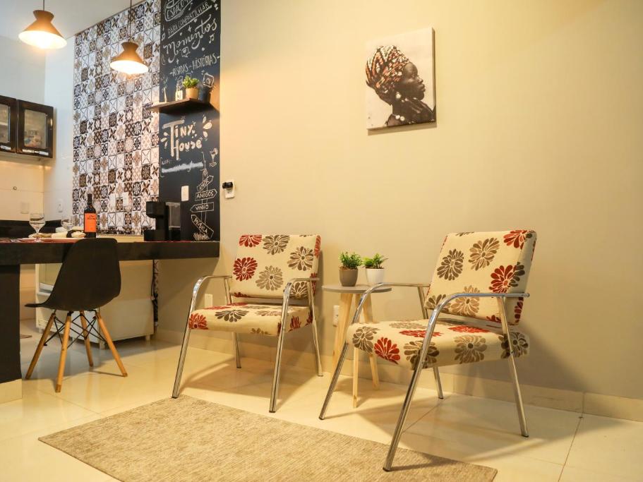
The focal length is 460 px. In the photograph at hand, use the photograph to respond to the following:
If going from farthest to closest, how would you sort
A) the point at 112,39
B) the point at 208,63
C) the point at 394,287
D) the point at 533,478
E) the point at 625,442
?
the point at 112,39 > the point at 208,63 > the point at 394,287 > the point at 625,442 > the point at 533,478

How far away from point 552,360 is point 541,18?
161cm

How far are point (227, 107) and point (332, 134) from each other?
0.93m

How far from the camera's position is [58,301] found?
234cm

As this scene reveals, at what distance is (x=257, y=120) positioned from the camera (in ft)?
10.2

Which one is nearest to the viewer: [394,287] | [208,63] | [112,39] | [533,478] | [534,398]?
[533,478]

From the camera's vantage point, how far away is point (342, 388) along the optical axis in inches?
96.7

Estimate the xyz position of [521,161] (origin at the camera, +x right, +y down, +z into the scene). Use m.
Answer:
(0.97, -0.38, 2.21)

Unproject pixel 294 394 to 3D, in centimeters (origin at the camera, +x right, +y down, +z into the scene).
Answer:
(-14, 78, 235)

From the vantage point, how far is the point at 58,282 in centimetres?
231

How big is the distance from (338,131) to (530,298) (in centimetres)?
141

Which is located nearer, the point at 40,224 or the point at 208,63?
the point at 40,224

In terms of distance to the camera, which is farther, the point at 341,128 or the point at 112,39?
the point at 112,39

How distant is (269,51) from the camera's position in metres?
3.06

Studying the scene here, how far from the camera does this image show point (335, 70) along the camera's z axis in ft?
9.06

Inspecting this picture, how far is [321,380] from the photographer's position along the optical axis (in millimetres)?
2610

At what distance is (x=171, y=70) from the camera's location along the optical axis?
3.61 meters

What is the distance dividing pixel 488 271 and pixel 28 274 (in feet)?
14.2

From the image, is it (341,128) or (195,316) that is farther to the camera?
(341,128)

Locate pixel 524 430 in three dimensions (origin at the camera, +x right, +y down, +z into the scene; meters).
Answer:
(0.81, 0.76, 1.82)

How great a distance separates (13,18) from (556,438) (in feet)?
16.8

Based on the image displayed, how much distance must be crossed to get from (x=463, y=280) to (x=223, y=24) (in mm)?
2521

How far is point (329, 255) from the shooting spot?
279 centimetres
